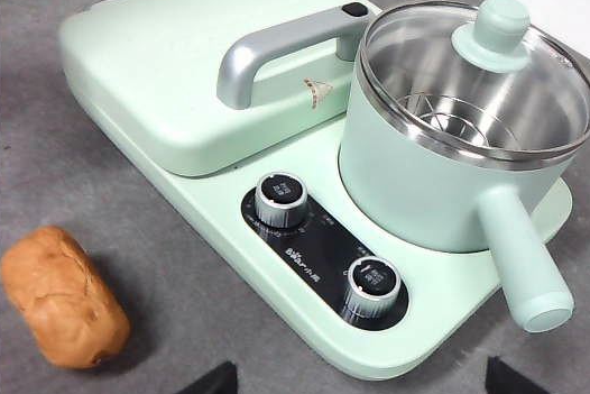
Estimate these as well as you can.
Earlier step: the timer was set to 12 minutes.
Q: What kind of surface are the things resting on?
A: They are resting on a plain, dark grey surface.
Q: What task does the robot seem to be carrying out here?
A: It seems to be handling a small food item beside a countertop cooking appliance.
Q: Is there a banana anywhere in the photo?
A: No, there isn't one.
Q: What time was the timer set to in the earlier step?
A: 12 minutes
Q: length the orange-brown potato seen at (x=64, y=296) please
Answer in cm.
A: 9 cm
